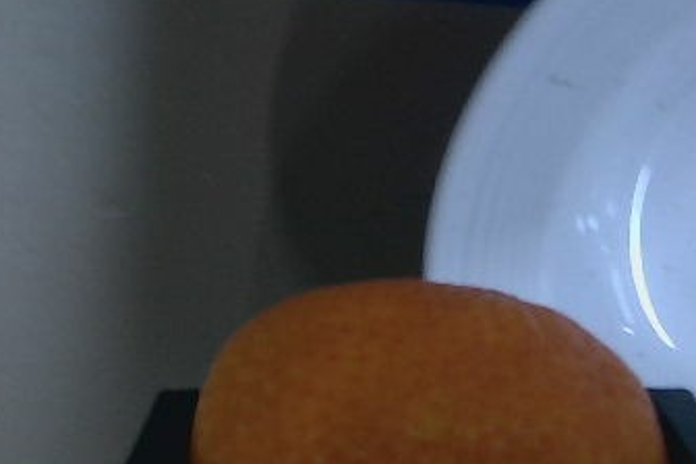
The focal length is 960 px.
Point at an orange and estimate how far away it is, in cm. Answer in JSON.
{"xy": [398, 429], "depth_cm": 12.8}
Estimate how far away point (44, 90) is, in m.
0.24
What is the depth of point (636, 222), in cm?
24.2
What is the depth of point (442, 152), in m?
0.25
